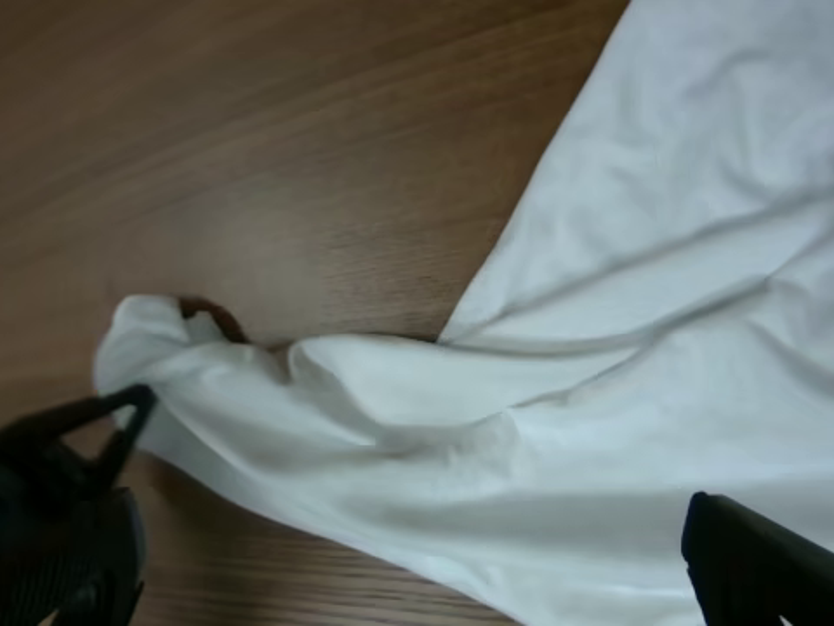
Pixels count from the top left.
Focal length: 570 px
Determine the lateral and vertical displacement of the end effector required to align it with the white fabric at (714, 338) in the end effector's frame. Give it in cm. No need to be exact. right by 13 / down by 5
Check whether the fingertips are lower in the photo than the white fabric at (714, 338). yes
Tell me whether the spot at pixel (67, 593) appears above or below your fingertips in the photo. below
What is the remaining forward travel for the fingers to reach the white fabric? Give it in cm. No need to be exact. 16
